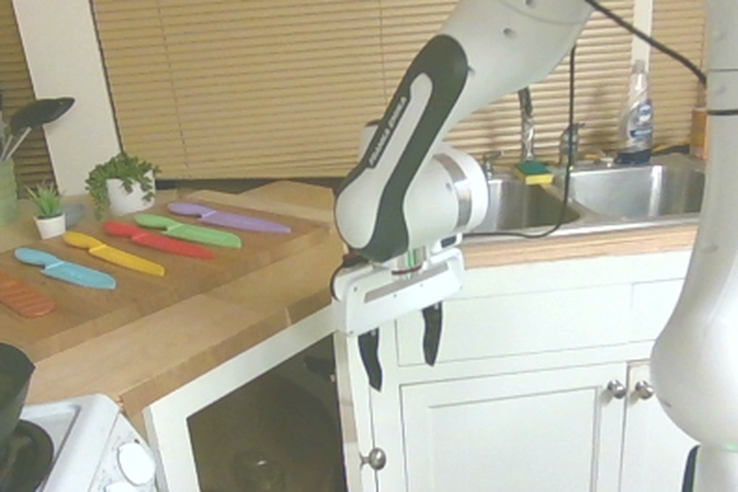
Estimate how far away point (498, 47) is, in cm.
62.9
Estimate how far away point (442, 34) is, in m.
0.657
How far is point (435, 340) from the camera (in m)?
1.013
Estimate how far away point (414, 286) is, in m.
0.950
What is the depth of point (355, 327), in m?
0.909
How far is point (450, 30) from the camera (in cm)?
65.2
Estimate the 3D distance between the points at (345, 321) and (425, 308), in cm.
14.3
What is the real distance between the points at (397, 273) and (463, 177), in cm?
17.3
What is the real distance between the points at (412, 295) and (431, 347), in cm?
9.9
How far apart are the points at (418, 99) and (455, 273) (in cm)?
36.1
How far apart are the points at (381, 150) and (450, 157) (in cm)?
12.0
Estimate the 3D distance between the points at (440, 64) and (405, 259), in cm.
30.4
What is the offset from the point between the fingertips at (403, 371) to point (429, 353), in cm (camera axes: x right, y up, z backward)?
3.7, 2.5, -0.8
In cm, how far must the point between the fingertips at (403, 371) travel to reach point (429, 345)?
5.1
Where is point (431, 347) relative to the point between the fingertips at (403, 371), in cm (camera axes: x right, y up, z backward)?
3.9, 3.3, -0.3
